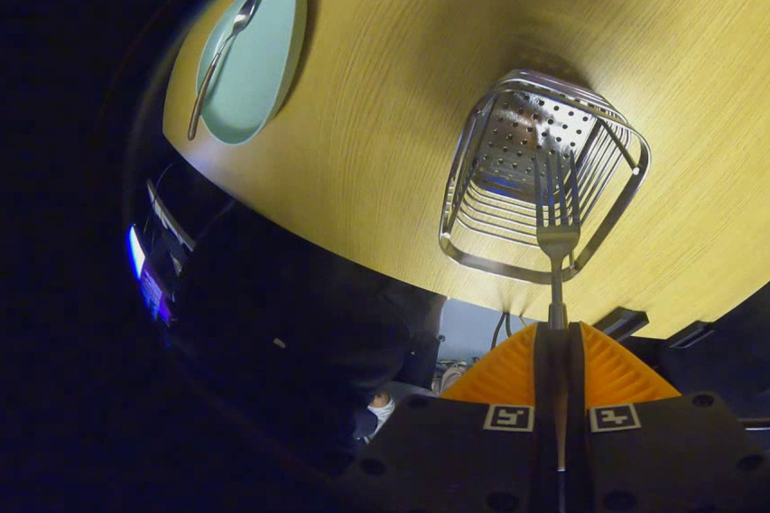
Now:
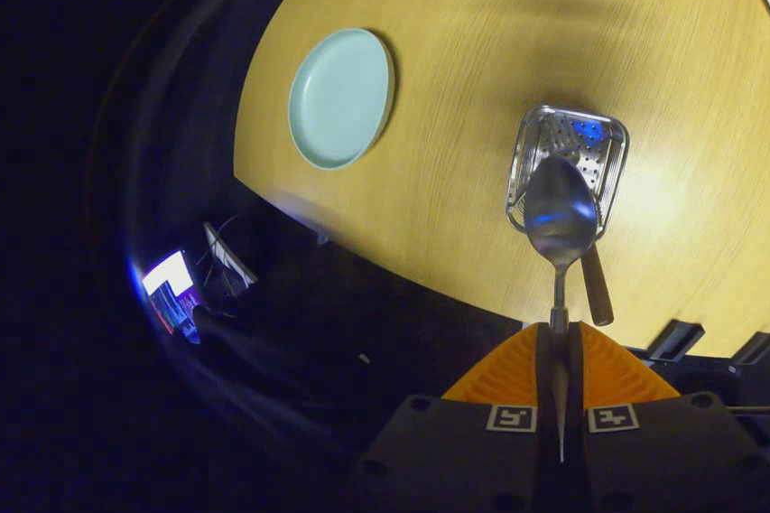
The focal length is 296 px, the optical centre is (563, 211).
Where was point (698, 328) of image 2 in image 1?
[642, 316]
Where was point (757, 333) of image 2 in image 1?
[696, 322]
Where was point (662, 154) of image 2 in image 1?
[656, 143]
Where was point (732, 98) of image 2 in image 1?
[757, 95]
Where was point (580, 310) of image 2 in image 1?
[522, 294]
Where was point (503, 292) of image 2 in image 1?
[437, 268]
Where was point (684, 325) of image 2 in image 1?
[629, 312]
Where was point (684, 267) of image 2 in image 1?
[642, 263]
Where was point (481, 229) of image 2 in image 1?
[412, 206]
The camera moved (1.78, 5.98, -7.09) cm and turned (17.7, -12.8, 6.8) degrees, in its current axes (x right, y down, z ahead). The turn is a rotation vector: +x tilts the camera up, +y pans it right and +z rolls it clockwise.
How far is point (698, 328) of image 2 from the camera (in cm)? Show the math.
Same point in image 1: (642, 316)
Lens distortion: too large to triangulate
Estimated depth ≈ 33.0 cm
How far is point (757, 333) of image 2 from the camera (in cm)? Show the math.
Same point in image 1: (696, 322)
Lens distortion: too large to triangulate
Estimated depth ≈ 33.6 cm
